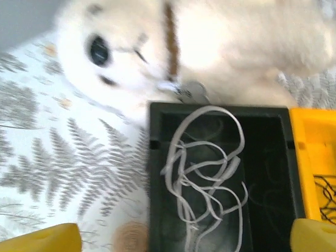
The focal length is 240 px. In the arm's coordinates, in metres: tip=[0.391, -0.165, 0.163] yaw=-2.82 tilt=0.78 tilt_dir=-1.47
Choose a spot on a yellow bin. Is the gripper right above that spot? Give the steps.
Yellow bin: at (303, 140)
Going straight down, the gripper lands at: (162, 228)
Gap right in the picture ~ 0.116 m
Gap up in the picture ~ 0.067 m
Picture right, in the arm's axes = (cos(yaw), sin(yaw)) = (cos(-2.82), sin(-2.82)) = (-0.949, -0.316)
Picture up, in the arm's axes = (-sin(yaw), cos(yaw)) = (0.316, -0.949)
Move = gap right * picture right + gap up * picture up = 0.116 * (-0.949, -0.316) + 0.067 * (0.316, -0.949) = (-0.089, -0.100) m
Target = tip + move = (0.391, -0.165) + (-0.089, -0.100) = (0.302, -0.265) m
Distance to move = sqrt((-0.089)**2 + (-0.100)**2) = 0.134 m
Lined up (within 0.02 m)? 0.134 >= 0.02, so no
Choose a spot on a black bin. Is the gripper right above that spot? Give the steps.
Black bin: at (270, 201)
Going straight down, the gripper lands at: (162, 228)
Gap right in the picture ~ 0.099 m
Gap up in the picture ~ 0.020 m
Picture right, in the arm's axes = (cos(yaw), sin(yaw)) = (cos(-2.82), sin(-2.82)) = (-0.949, -0.316)
Picture up, in the arm's axes = (-sin(yaw), cos(yaw)) = (0.316, -0.949)
Move = gap right * picture right + gap up * picture up = 0.099 * (-0.949, -0.316) + 0.020 * (0.316, -0.949) = (-0.088, -0.050) m
Target = tip + move = (0.391, -0.165) + (-0.088, -0.050) = (0.303, -0.215) m
Distance to move = sqrt((-0.088)**2 + (-0.050)**2) = 0.101 m
Lined up (within 0.02 m)? 0.101 >= 0.02, so no
